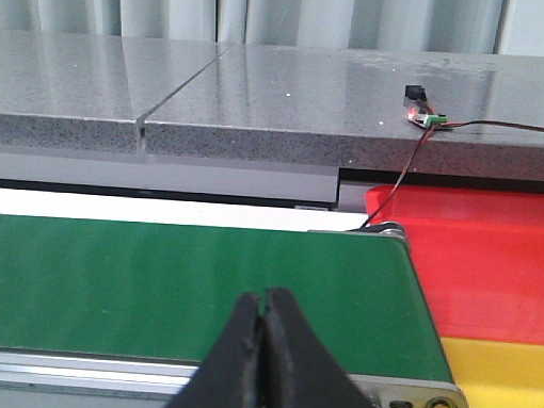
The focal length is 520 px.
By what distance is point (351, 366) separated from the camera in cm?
28.1

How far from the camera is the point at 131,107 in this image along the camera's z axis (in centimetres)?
63.2

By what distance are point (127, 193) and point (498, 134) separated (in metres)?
0.429

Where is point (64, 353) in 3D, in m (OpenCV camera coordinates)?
(-0.111, 0.080, 0.284)

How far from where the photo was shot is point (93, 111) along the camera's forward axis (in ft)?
1.990

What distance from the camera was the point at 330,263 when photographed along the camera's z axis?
0.371 m

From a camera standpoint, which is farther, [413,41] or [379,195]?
[413,41]

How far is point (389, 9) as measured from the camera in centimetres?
114.9

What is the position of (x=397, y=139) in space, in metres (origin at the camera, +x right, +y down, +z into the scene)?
(0.132, -0.069, 0.556)

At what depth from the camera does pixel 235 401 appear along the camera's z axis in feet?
0.240

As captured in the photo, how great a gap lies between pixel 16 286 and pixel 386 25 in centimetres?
103.1

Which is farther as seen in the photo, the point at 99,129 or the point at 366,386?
the point at 99,129

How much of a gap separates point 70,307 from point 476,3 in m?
1.081

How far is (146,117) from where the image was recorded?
1.947ft

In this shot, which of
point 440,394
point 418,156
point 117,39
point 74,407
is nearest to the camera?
point 440,394

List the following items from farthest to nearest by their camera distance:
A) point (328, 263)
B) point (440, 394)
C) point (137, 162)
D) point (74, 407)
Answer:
point (137, 162) > point (328, 263) > point (74, 407) > point (440, 394)

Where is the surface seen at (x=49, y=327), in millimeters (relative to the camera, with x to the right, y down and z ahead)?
(-127, 70, 301)

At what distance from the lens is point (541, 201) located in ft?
1.886

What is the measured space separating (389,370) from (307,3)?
3.332ft

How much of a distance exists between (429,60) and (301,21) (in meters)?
0.310

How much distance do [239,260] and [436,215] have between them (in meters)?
0.300

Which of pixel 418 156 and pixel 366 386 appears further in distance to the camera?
pixel 418 156

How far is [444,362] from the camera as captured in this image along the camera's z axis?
28.8 cm
